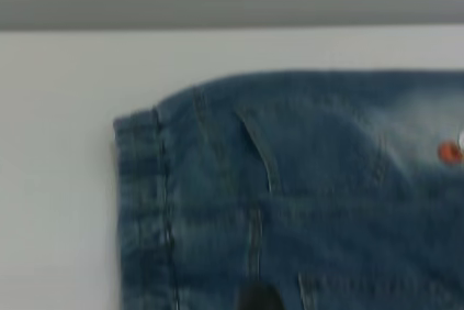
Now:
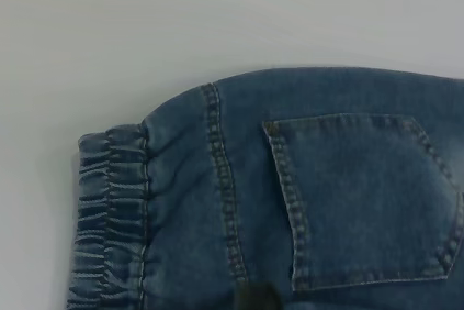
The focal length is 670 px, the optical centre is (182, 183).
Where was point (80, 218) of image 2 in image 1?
[120, 167]
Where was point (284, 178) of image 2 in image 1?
[255, 136]
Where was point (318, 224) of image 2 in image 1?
[283, 160]
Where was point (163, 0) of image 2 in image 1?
[157, 53]
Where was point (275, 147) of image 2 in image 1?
[246, 121]
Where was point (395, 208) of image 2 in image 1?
[335, 147]
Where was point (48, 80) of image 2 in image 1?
[87, 104]
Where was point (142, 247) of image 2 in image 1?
[163, 179]
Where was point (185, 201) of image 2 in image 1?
[189, 153]
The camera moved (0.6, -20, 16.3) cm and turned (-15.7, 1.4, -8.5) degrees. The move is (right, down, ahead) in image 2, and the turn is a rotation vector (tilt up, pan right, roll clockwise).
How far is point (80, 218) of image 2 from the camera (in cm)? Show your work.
In image 1: (120, 167)
Lens distortion: small
Without the rotation = (120, 167) rotated by (15.7, -1.4, 8.5) degrees = (117, -33)
Disparity in y = -33 - 218 = -251 px
Pixels from centre = -33 - 183 = -216 px
Depth = (focal length × move down - pixels from centre × move ahead) / disparity = (670 × (-20) - (-216) × 16.3) / (-251) = (-13400 - (-3520.8)) / (-251) = -9879.2 / (-251) = 39.4 cm
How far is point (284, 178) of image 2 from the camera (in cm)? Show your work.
In image 1: (255, 136)
Lens distortion: small
Without the rotation = (255, 136) rotated by (15.7, -1.4, 8.5) degrees = (263, -45)
Disparity in y = -45 - 178 = -223 px
Pixels from centre = -45 - 183 = -228 px
Depth = (focal length × move down - pixels from centre × move ahead) / disparity = (670 × (-20) - (-228) × 16.3) / (-223) = (-13400 - (-3716.4)) / (-223) = -9683.6 / (-223) = 43.4 cm
